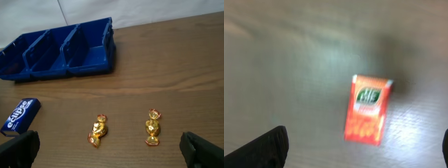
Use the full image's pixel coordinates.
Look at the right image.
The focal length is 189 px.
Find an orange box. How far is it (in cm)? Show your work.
Location: (368, 110)
Edges: (348, 106), (386, 113)
Apparent size = √((386 - 348)² + (113 - 106)²) = 39 px
Real size ≈ 3.8 cm
Depth = focal length × real size / apparent size = 189 × 3.8 / 39 = 18.4 cm
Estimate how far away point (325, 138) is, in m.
0.203
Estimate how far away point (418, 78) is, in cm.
19.3
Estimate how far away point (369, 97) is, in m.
0.183
